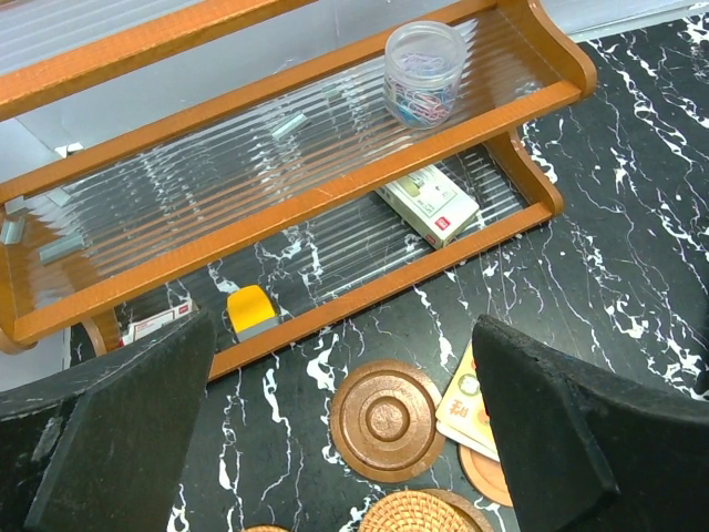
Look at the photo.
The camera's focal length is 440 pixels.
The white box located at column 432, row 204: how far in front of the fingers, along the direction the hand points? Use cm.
26.0 cm along the approach axis.
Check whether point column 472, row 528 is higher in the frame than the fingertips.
No.
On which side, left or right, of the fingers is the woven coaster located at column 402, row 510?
For the woven coaster located at column 402, row 510, it's right.
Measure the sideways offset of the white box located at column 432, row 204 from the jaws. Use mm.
It's 89 mm to the right.
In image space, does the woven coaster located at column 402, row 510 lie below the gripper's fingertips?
Yes.
